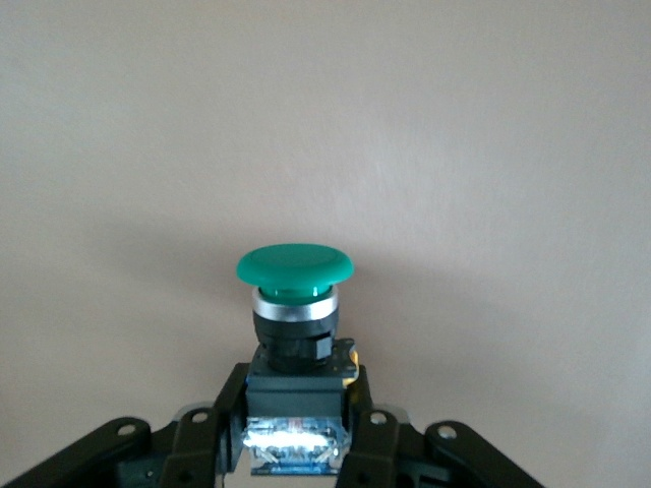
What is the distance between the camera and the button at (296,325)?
About 126 millimetres
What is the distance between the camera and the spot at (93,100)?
About 232 millimetres
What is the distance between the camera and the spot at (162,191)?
About 232 millimetres
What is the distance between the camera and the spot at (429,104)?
About 219 millimetres
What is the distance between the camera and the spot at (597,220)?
About 217 millimetres
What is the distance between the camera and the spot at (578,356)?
About 222 millimetres
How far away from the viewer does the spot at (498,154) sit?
About 218 millimetres
